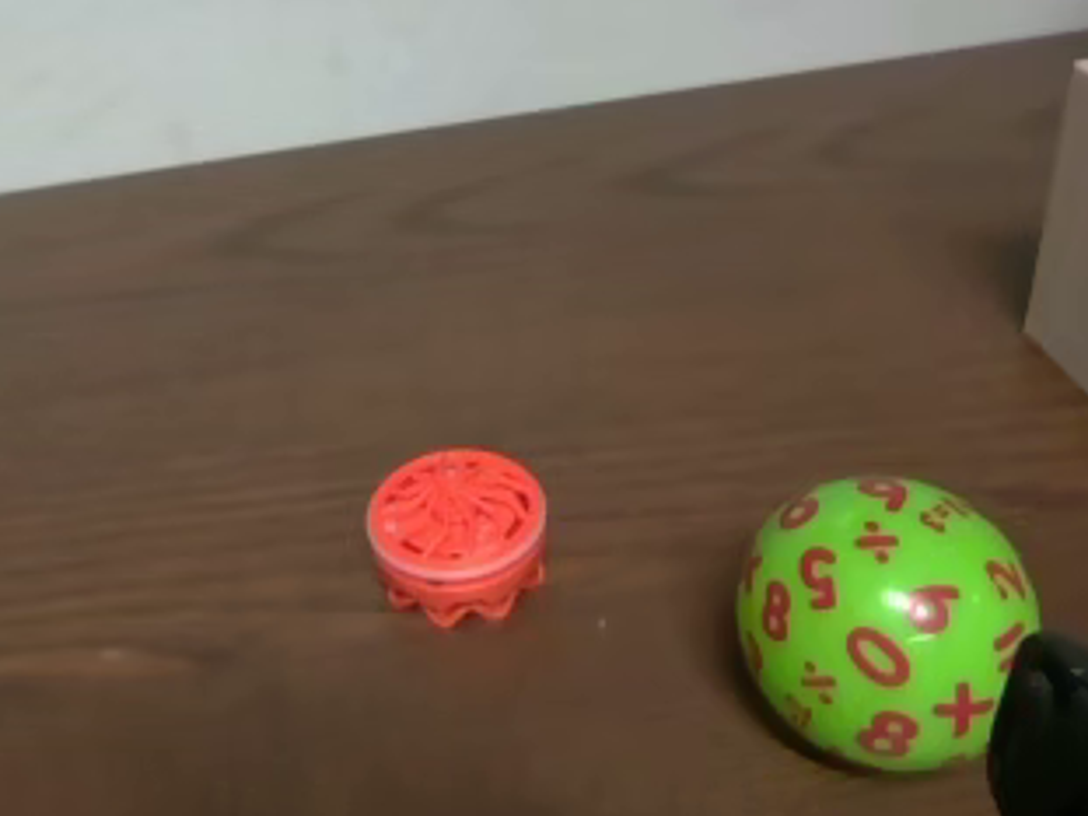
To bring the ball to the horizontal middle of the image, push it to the left.
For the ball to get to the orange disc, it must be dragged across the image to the left.
